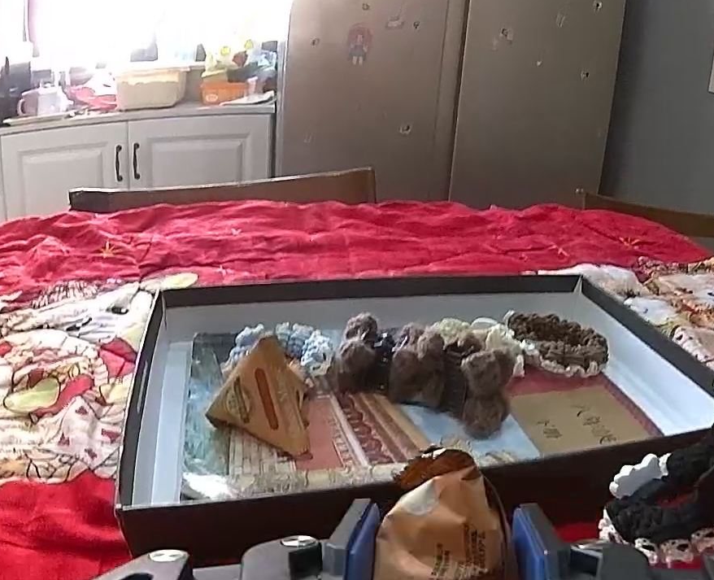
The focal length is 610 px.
Between the spot at (475, 109) and the red cloth at (6, 569), the nearer to the camera turns out to be the red cloth at (6, 569).
Of the pair the triangular paper packet at (261, 407) and the brown paper packet at (441, 545), the one farther out is the triangular paper packet.
Looking through the camera, the spot at (237, 437) is about 11.8 inches away.
Measured from the camera, the spot at (689, 437) is 9.8 inches away.
